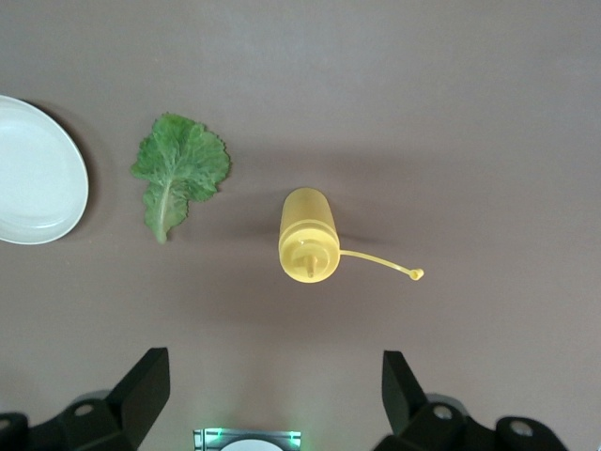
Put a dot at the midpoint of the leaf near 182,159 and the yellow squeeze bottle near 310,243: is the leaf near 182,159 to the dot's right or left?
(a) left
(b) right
a
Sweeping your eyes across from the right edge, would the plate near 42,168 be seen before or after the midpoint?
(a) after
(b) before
a
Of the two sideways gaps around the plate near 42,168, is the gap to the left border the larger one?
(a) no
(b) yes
a
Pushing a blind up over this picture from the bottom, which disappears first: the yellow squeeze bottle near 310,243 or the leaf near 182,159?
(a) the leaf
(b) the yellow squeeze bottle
b
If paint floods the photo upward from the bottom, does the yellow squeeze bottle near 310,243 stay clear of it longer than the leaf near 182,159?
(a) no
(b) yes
a
